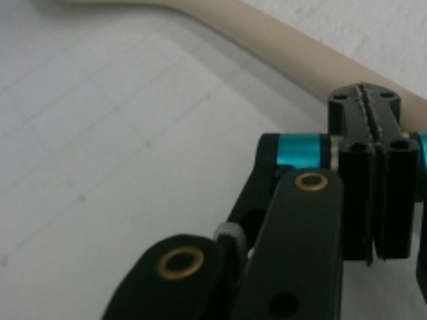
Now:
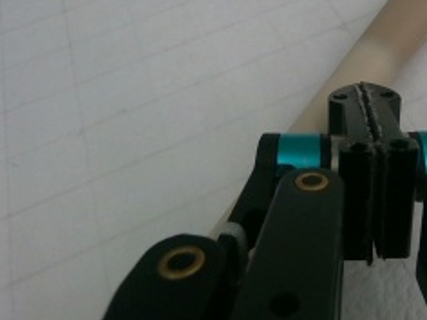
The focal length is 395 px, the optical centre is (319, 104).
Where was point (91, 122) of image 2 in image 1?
[48, 18]
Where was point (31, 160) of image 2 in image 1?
[7, 54]
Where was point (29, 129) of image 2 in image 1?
out of view
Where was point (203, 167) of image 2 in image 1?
[151, 14]
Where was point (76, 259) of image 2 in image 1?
[74, 91]
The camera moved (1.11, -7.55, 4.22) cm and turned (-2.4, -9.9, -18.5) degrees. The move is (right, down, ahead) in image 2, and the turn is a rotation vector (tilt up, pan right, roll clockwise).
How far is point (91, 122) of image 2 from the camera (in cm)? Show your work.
Match in image 1: (48, 18)
Lens distortion: small
Without the rotation = (48, 18) rotated by (2.4, 9.9, 18.5) degrees = (174, -56)
Disparity in y = -56 − 122 = -178 px
Pixels from centre = -56 − 104 = -160 px
Depth = (focal length × move down − pixels from centre × move ahead) / disparity = (395 × (-7.55) − (-160) × 4.22) / (-178) = (-2982.25 − (-675.2)) / (-178) = -2307.05 / (-178) = 13.0 cm
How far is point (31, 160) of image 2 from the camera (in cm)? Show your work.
Match in image 1: (7, 54)
Lens distortion: small
Without the rotation = (7, 54) rotated by (2.4, 9.9, 18.5) degrees = (132, -34)
Disparity in y = -34 − 160 = -194 px
Pixels from centre = -34 − 104 = -138 px
Depth = (focal length × move down − pixels from centre × move ahead) / disparity = (395 × (-7.55) − (-138) × 4.22) / (-194) = (-2982.25 − (-582.36)) / (-194) = -2399.89 / (-194) = 12.4 cm
